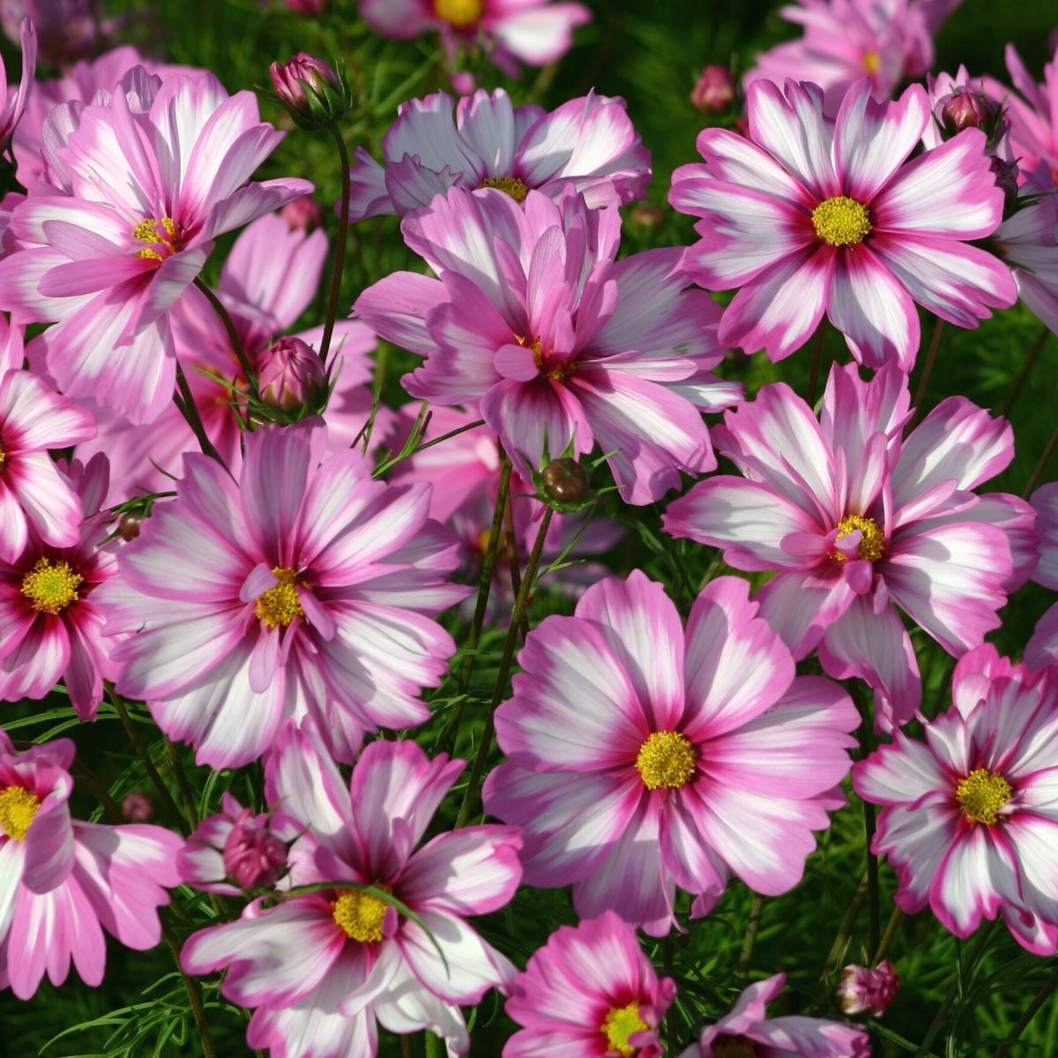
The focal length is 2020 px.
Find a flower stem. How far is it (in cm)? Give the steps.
Position in the image: (503, 672)
Edges: (462, 824), (548, 510)
Apparent size = sqrt((548 - 462)**2 + (824 - 510)**2) = 326 px
Real size ~ 6.9 cm
Distance = focal length * real size / apparent size = 2020 * 6.9 / 326 = 42.8 cm
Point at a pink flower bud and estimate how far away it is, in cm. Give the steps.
Position in the image: (253, 853)
Edges: (242, 809), (263, 888)
Apparent size = sqrt((263 - 242)**2 + (888 - 809)**2) = 82 px
Real size ~ 1.5 cm
Distance = focal length * real size / apparent size = 2020 * 1.5 / 82 = 37.0 cm
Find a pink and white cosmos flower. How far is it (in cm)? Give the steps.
Position in the image: (556, 333)
Edges: (401, 228), (715, 464)
Apparent size = sqrt((715 - 401)**2 + (464 - 228)**2) = 393 px
Real size ~ 8.4 cm
Distance = focal length * real size / apparent size = 2020 * 8.4 / 393 = 43.2 cm
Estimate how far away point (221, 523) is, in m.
0.403
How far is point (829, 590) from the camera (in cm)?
41.8
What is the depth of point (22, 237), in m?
0.440
